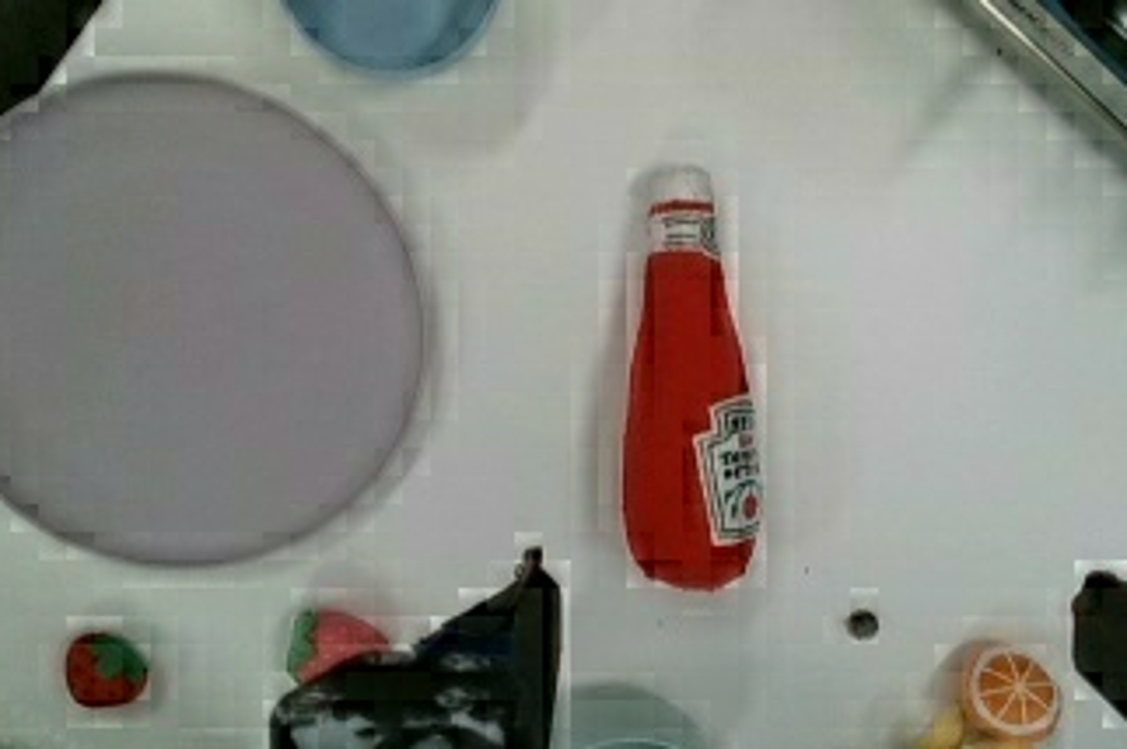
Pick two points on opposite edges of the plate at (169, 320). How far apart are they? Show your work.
Actual span ≈ 23.2 cm
Edges: (168, 78), (168, 561)
Span in the image = 561 − 78 = 483 px
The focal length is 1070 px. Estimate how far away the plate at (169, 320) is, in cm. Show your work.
Distance = focal length × actual span ÷ span in the image = 1070 × 23.2 ÷ 483 = 51.4 cm
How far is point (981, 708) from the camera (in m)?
0.511
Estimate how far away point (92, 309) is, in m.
0.528
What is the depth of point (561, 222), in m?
0.528
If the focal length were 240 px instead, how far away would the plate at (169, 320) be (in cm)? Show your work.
Distance = focal length × actual span ÷ span in the image = 240 × 23.2 ÷ 483 = 11.5 cm
